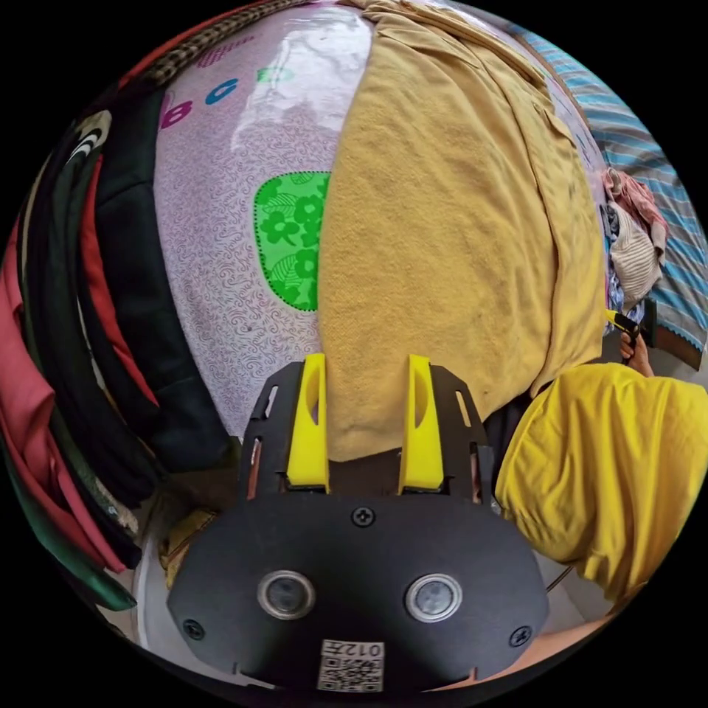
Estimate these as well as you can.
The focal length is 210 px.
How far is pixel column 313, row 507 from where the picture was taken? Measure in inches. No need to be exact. 2 inches
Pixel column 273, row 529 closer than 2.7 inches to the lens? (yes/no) Yes
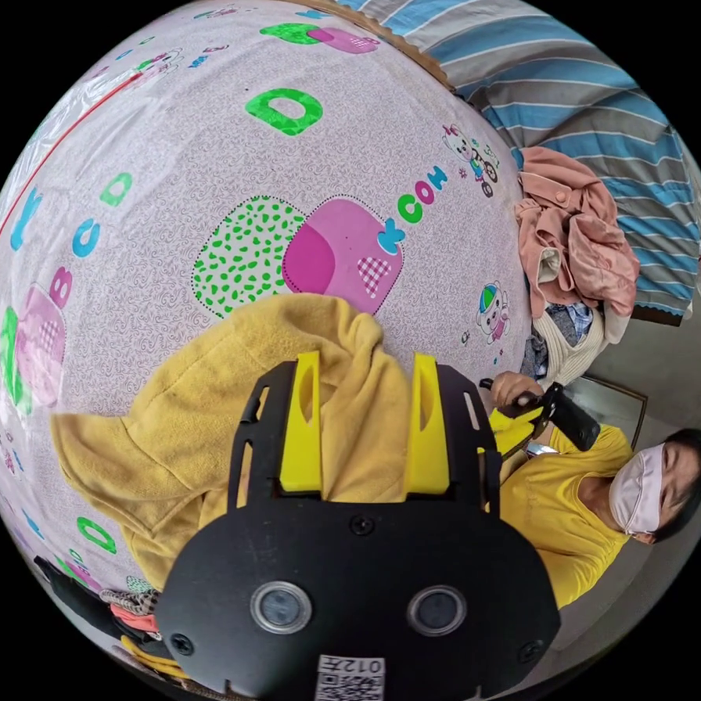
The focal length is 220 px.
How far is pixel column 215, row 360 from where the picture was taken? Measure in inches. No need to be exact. 6 inches
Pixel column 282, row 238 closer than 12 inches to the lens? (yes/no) Yes
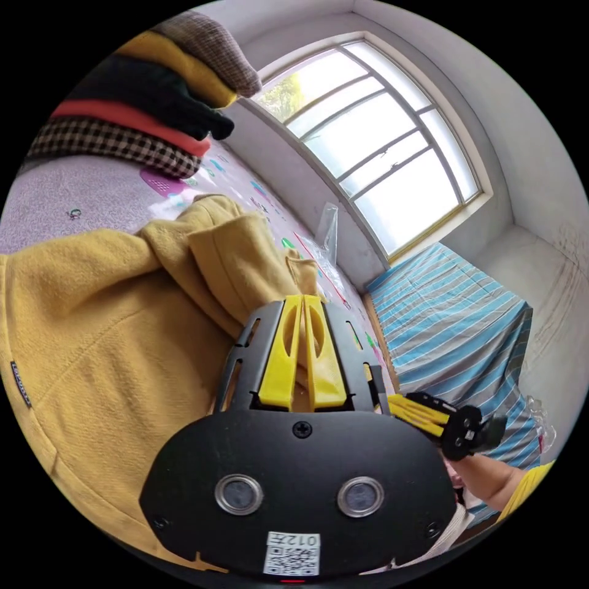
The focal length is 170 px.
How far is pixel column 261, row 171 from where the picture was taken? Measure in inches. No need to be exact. 59 inches
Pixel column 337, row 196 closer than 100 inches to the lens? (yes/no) Yes
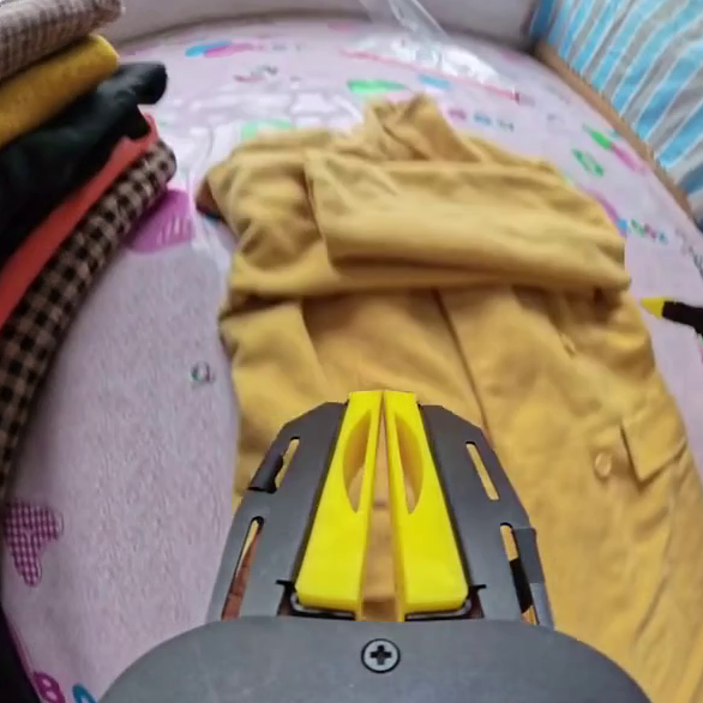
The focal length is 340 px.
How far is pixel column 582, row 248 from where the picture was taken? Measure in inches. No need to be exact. 13 inches
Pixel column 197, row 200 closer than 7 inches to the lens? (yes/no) No
